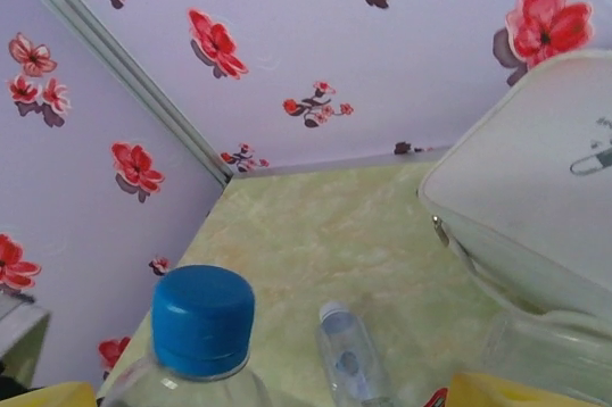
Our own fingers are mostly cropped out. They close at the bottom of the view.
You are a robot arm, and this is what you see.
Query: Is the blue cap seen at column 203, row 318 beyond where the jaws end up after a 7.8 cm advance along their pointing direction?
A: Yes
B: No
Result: B: No
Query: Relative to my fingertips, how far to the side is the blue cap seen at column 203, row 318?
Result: left: 1.8 cm
